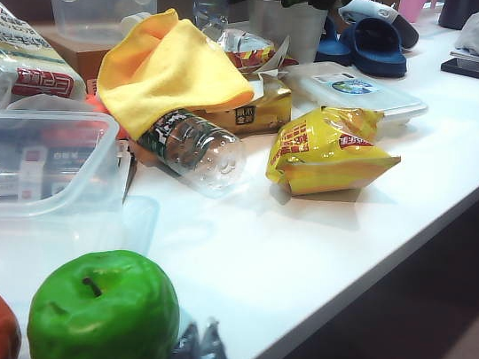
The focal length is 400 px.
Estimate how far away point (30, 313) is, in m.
0.208
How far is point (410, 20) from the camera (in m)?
1.175
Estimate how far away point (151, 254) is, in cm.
33.8
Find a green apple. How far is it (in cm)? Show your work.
Location: (102, 322)
Edge pixels: (28, 320), (179, 320)
Size in pixels = 179 − 28 = 151 px
Physical size ≈ 7.6 cm
Distance from the camera = focal length × physical size ÷ size in pixels = 400 × 7.6 ÷ 151 = 20.1 cm
